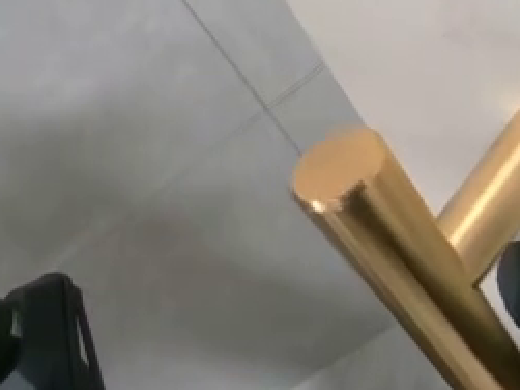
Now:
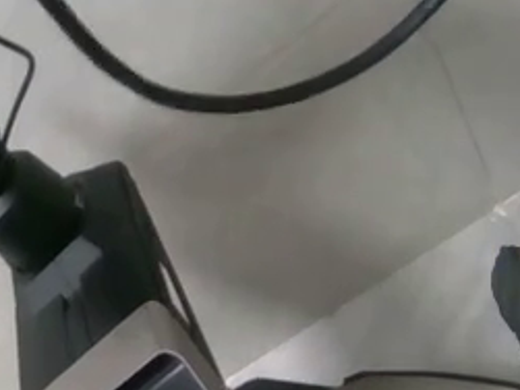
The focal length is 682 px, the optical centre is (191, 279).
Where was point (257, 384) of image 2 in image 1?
out of view
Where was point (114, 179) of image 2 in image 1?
[55, 295]
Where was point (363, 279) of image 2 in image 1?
[355, 342]
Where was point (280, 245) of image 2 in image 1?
[265, 312]
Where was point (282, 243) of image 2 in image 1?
[267, 311]
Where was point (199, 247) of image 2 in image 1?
[180, 315]
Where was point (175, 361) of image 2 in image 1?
out of view
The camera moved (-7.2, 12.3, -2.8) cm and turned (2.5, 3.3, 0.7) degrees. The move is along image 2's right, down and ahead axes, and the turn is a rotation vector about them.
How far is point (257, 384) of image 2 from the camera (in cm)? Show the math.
Match in image 1: out of view, so can't triangulate
Depth by eye ≈ 69.5 cm
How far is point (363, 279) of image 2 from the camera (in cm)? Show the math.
Match in image 1: (355, 342)
Lens distortion: small
Without the rotation = (355, 342) rotated by (-2.5, -3.3, -0.7) degrees = (316, 369)
Disparity in y = 369 - 279 = 90 px
Pixels from centre = 369 - 279 = 90 px
Depth = (focal length × move down - pixels from centre × move ahead) / disparity = (682 × 12.3 - 90 × (-2.8)) / 90 = (8388.6 - (-252)) / 90 = 8640.6 / 90 = 96.0 cm
